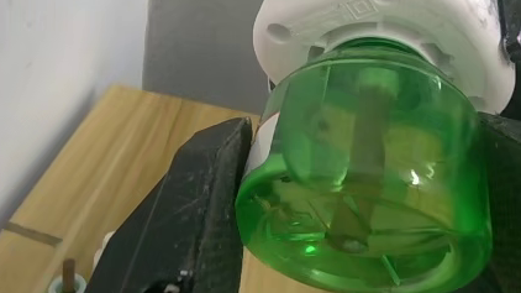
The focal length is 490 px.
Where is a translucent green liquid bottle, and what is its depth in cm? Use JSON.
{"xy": [409, 171], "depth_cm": 7.4}
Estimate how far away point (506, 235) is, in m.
0.077
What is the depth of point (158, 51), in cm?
76.3
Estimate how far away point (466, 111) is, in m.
0.086
